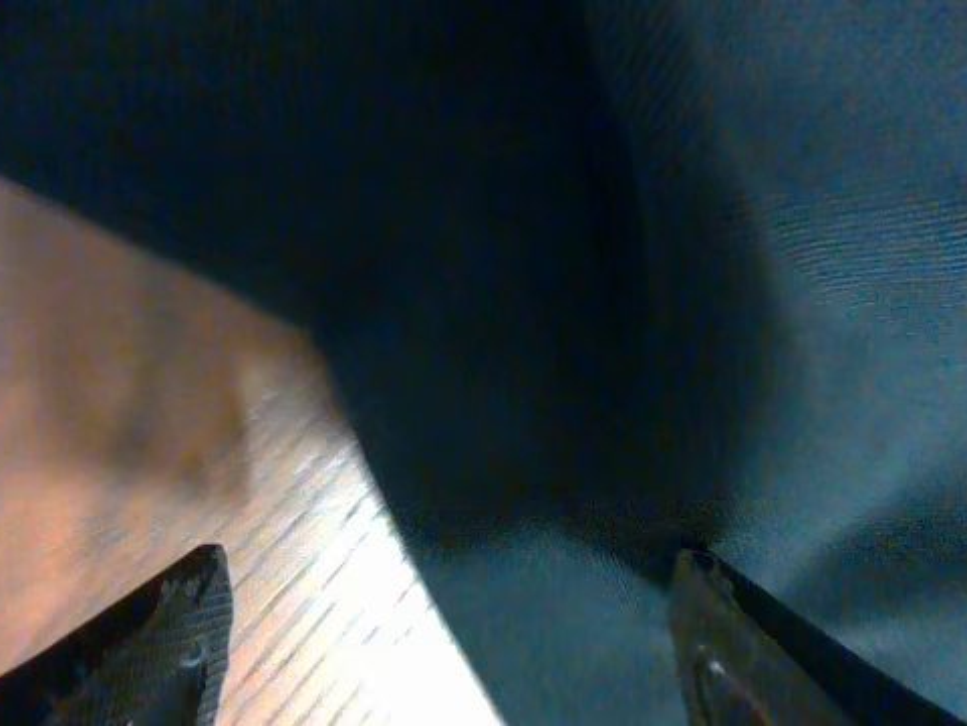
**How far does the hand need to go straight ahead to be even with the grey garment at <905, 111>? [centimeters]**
Roughly 2.4 cm

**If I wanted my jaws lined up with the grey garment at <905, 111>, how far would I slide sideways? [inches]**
Right 2.5 in

